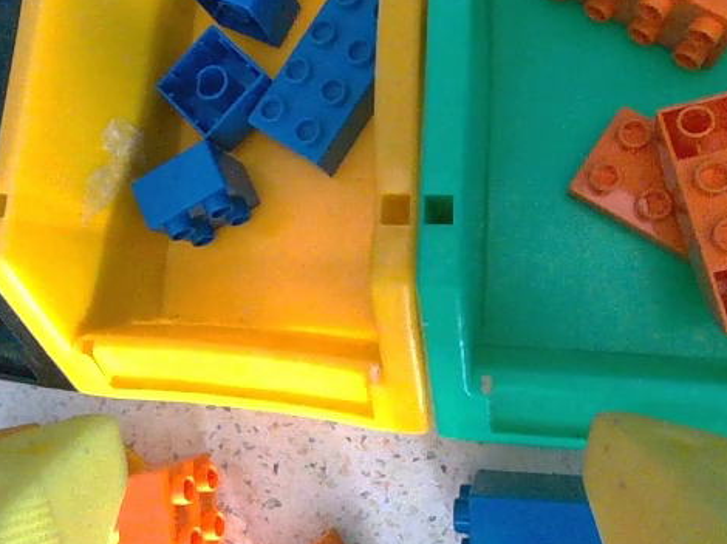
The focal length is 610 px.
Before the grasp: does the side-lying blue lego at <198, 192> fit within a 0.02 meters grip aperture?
nope
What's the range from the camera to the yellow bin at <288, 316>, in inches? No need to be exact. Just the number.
9
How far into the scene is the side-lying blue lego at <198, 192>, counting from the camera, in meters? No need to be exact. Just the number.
0.20
